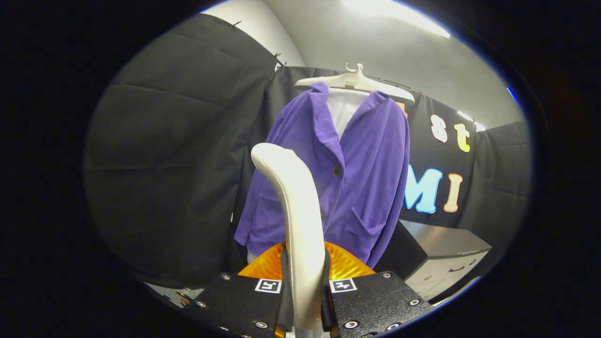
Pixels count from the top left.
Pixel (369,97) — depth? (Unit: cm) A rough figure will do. About 30 centimetres.
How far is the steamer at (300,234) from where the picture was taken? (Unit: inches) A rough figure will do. About 4 inches.
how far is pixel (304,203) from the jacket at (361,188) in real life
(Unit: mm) About 220 millimetres.
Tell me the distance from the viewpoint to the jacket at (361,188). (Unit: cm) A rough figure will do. About 30 centimetres.
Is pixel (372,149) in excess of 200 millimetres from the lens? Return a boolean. True
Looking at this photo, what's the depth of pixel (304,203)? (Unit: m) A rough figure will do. About 0.12 metres.
